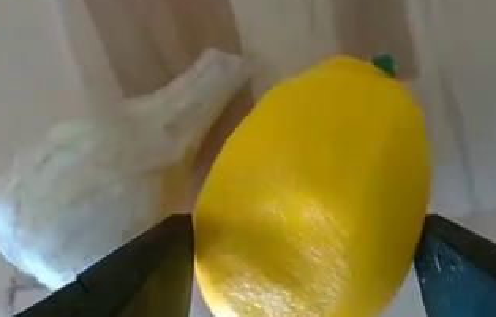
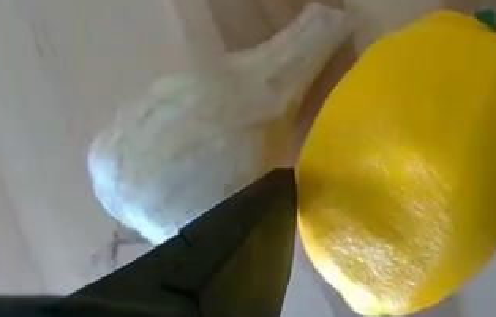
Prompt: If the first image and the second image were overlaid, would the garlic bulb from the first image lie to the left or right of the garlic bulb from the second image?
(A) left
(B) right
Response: (A)

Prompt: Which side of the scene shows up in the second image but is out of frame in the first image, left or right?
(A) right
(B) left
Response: (B)

